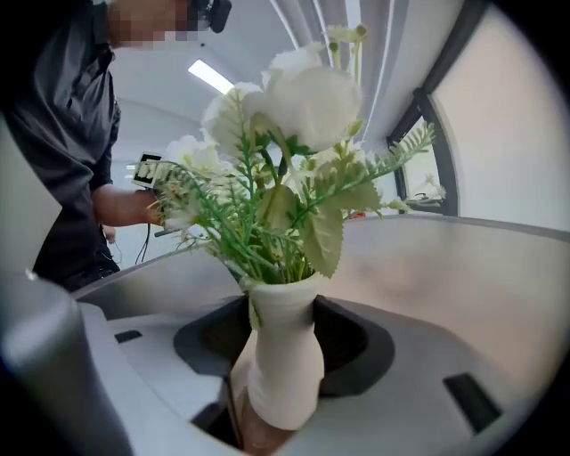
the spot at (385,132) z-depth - 1.13 metres
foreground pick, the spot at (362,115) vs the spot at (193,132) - the spot at (362,115)
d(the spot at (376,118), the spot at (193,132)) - 3.36 metres
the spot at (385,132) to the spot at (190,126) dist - 3.56 metres
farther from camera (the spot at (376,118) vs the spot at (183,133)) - the spot at (183,133)
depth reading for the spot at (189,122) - 2.09 metres
